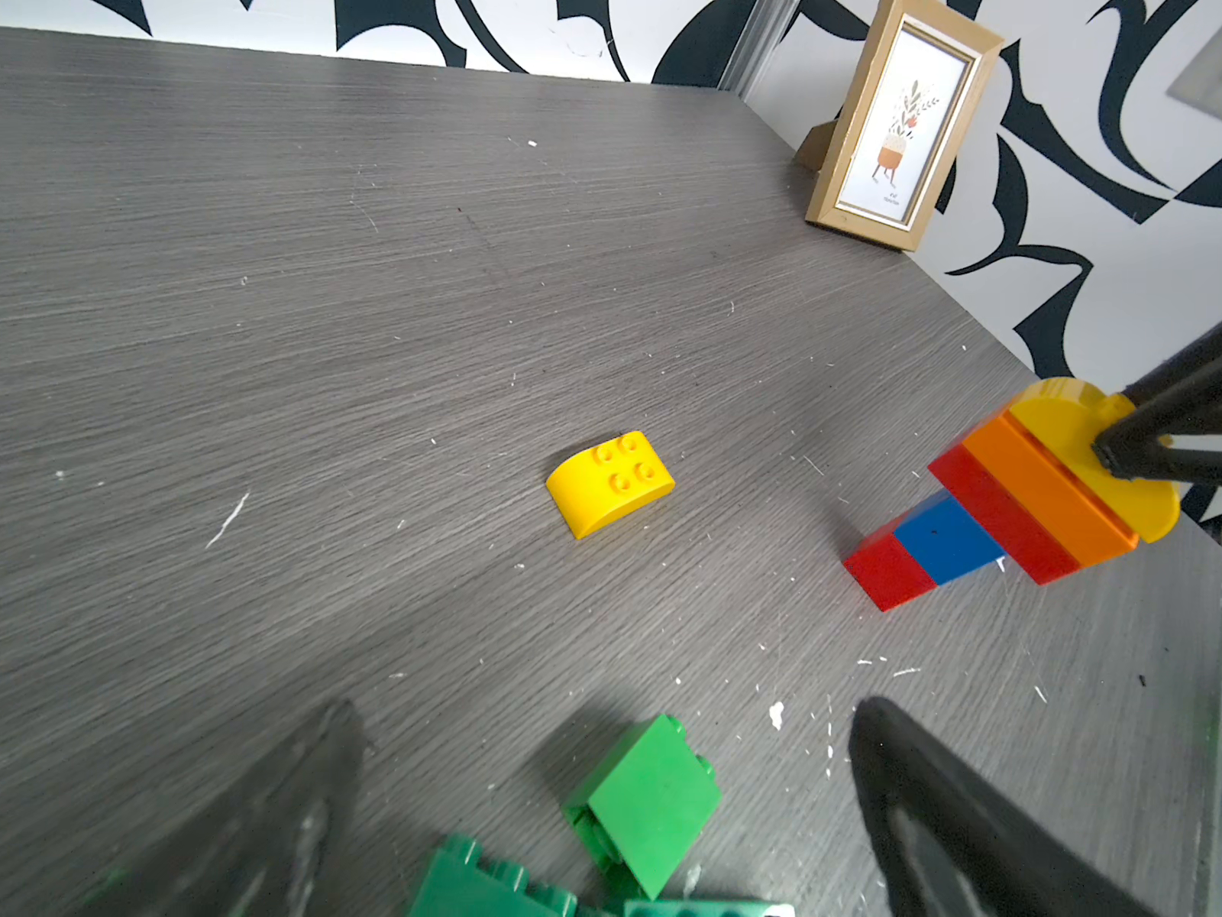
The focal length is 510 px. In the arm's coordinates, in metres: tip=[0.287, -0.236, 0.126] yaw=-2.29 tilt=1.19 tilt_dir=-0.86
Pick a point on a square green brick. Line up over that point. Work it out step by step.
Square green brick: pixel (638, 813)
Spot straight below the gripper: (488, 807)
Gap right in the picture: about 0.042 m
Gap up in the picture: about -0.003 m
Picture right, in the arm's axes = (cos(yaw), sin(yaw)) = (cos(-2.29), sin(-2.29)) = (-0.659, -0.752)
Picture up, in the arm's axes = (-sin(yaw), cos(yaw)) = (0.752, -0.659)
Move = gap right * picture right + gap up * picture up = 0.042 * (-0.659, -0.752) + (-0.003) * (0.752, -0.659) = (-0.030, -0.030) m
Goal = tip + move = (0.287, -0.236) + (-0.030, -0.030) = (0.257, -0.266) m
Length of the move = sqrt((-0.030)^2 + (-0.030)^2) = 0.042 m
Lined up already (within 0.02 m)? 0.042 >= 0.02, so no
